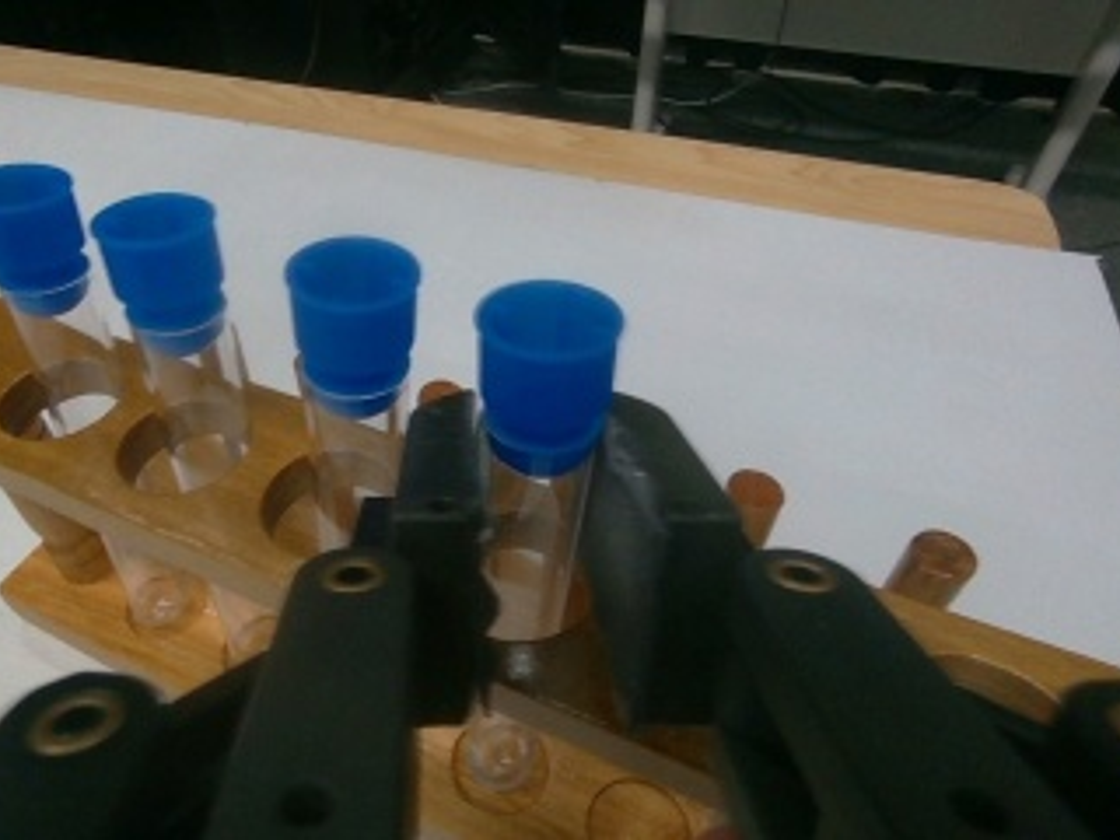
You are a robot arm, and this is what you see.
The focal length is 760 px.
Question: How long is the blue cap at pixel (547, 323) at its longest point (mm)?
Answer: roughly 21mm

